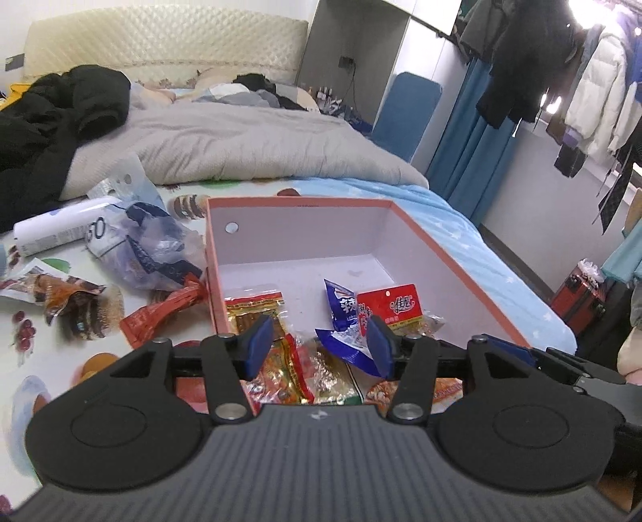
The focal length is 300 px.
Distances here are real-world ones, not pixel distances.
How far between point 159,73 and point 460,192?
2.215m

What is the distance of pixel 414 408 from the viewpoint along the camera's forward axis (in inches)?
2.39

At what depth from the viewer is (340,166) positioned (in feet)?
2.504

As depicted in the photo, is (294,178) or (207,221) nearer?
(207,221)

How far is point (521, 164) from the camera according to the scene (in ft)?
5.765

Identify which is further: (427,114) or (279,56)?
(279,56)

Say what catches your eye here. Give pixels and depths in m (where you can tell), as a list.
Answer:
- brown snack pack [68, 297]: 0.262 m
- blue pack [341, 317]: 0.372 m
- orange-red pack [161, 317]: 0.299 m
- orange-rimmed box [297, 201]: 0.424 m
- grey duvet [241, 149]: 0.654 m
- yellow-red pack [257, 307]

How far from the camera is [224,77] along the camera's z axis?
139.4 centimetres

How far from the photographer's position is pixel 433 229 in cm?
72.1

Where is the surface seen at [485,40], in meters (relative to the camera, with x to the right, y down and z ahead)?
(0.775, -0.997, 0.986)

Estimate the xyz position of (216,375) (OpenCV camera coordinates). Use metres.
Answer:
(-0.029, 0.034, 0.074)

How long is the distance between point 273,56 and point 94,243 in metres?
1.724

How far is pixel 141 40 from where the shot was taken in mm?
1123

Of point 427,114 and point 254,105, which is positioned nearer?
point 254,105

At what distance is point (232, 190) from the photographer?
62.3 cm

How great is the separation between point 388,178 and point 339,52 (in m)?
1.483

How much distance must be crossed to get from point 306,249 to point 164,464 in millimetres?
449

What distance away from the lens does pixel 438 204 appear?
814mm
